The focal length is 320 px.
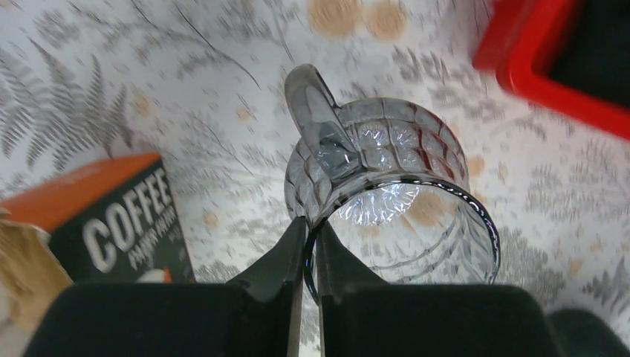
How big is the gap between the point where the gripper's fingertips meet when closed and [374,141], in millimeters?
48

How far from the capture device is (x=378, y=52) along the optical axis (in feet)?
0.80

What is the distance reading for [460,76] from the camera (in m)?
0.25

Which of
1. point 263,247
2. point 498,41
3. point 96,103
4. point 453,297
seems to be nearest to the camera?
point 453,297

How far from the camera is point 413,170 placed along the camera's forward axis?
0.13m

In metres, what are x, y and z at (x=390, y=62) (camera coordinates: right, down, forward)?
(0.057, -0.093, 0.246)

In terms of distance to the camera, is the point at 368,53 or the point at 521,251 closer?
the point at 368,53

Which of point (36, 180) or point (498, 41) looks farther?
point (36, 180)

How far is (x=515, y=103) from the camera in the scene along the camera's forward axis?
0.862ft

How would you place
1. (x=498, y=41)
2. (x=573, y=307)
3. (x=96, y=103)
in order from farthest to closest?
(x=573, y=307) > (x=96, y=103) > (x=498, y=41)

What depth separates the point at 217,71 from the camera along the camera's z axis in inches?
9.50

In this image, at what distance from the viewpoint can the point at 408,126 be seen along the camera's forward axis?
0.540 feet

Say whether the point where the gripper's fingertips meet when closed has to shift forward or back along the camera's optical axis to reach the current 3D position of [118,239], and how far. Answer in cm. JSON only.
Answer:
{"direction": "forward", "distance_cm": 3.4}

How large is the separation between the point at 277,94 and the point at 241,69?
33 millimetres

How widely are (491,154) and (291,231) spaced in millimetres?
229

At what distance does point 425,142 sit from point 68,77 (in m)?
0.26

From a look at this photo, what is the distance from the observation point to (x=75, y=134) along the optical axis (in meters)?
0.25

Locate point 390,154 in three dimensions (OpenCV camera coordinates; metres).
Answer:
(0.033, -0.012, 0.143)

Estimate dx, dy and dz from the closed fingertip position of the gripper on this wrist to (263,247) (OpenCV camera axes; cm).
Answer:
(-4.7, 4.1, 14.5)

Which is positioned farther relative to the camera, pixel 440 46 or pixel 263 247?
pixel 263 247

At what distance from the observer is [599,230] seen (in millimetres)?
309

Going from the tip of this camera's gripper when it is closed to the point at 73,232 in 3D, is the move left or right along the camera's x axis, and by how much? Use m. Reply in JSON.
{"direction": "left", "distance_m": 0.115}

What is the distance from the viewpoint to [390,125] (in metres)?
0.16

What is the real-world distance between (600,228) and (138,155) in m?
0.43

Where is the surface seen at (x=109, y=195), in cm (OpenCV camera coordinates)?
(-12.0, 0.8, 18.4)

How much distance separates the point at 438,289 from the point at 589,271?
15.94 inches

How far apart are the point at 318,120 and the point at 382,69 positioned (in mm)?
127
